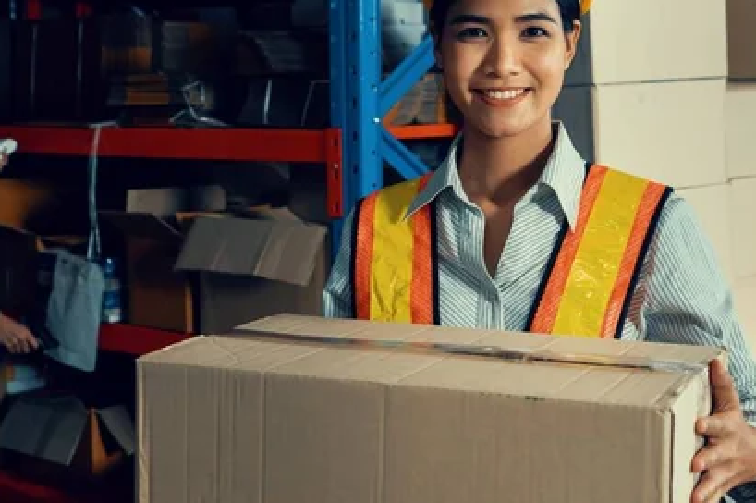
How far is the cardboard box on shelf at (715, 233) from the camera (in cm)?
323.8
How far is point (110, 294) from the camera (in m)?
3.965
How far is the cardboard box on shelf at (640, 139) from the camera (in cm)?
308.7
